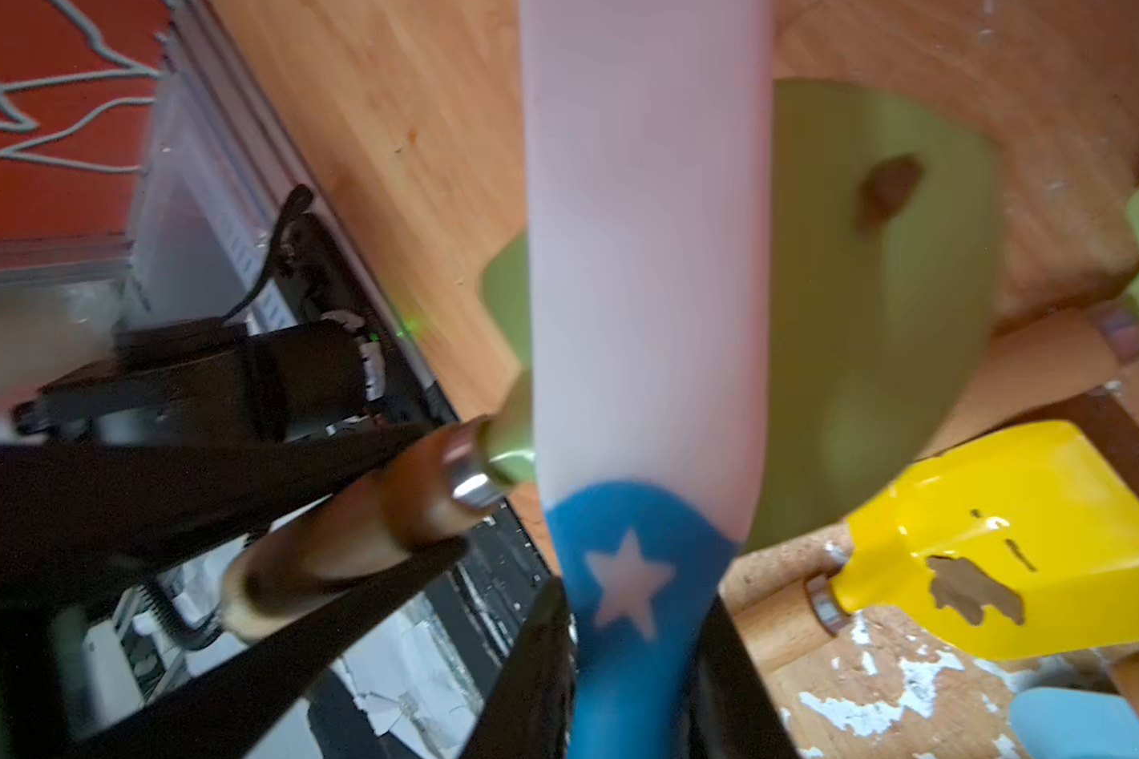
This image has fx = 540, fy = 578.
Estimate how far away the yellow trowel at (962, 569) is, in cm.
19.1
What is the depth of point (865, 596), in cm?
20.8
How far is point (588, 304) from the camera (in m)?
0.07
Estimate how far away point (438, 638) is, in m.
0.38
